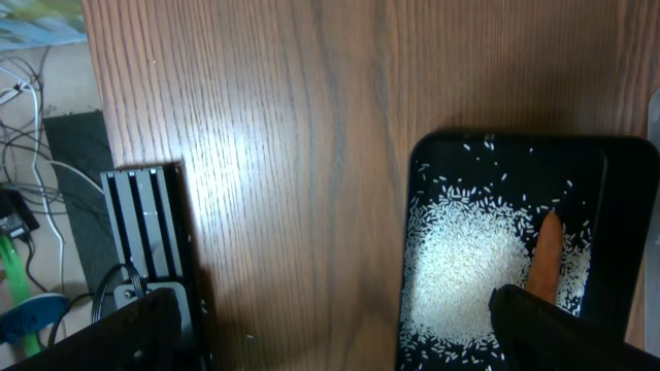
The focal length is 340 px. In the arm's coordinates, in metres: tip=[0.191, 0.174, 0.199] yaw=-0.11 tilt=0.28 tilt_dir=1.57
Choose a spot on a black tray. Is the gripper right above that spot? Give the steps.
Black tray: pixel (621, 191)
Where the gripper would land: (338, 181)
Offset right in the picture ≈ 0.235 m
Offset up in the picture ≈ 0.000 m
Picture right, in the arm's axes = (cos(yaw), sin(yaw)) = (cos(-0.11), sin(-0.11)) = (0.994, -0.110)
Picture up, in the arm's axes = (-sin(yaw), cos(yaw)) = (0.110, 0.994)
Move = offset right × picture right + offset up × picture up = 0.235 × (0.994, -0.110) + 0.000 × (0.110, 0.994) = (0.234, -0.026) m
Goal = tip + move = (0.191, 0.174) + (0.234, -0.026) = (0.425, 0.148) m
Length of the move = √(0.234² + (-0.026)²) = 0.235 m
Lined up (within 0.02 m)? 0.235 ≥ 0.02, so no
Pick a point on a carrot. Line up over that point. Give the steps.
Carrot: pixel (547, 259)
Where the gripper would land: (338, 181)
Offset right in the picture ≈ 0.182 m
Offset up in the picture ≈ -0.060 m
Picture right, in the arm's axes = (cos(yaw), sin(yaw)) = (cos(-0.11), sin(-0.11)) = (0.994, -0.110)
Picture up, in the arm's axes = (-sin(yaw), cos(yaw)) = (0.110, 0.994)
Move = offset right × picture right + offset up × picture up = 0.182 × (0.994, -0.110) + (-0.060) × (0.110, 0.994) = (0.174, -0.080) m
Goal = tip + move = (0.191, 0.174) + (0.174, -0.080) = (0.365, 0.094) m
Length of the move = √(0.174² + (-0.080)²) = 0.192 m
Already lined up (within 0.02 m)? 0.192 ≥ 0.02, so no
